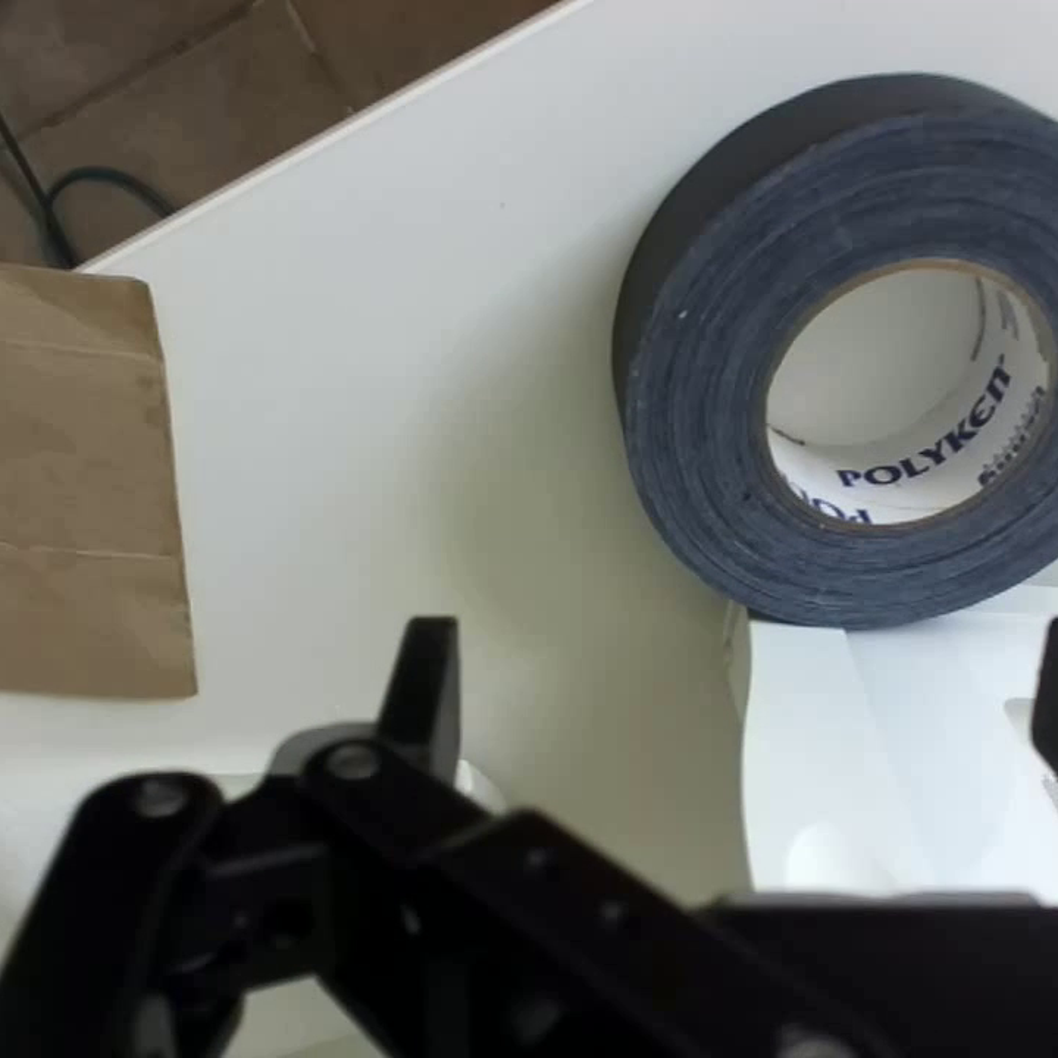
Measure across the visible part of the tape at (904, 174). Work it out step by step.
Actual span ~ 15.3 cm
Opposite edges: (764, 612), (1019, 102)
Span in pixels = sqrt((1019 - 764)**2 + (612 - 102)**2) = 570 px
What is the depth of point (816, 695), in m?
0.307
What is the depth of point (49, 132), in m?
1.005
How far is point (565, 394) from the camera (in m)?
0.343
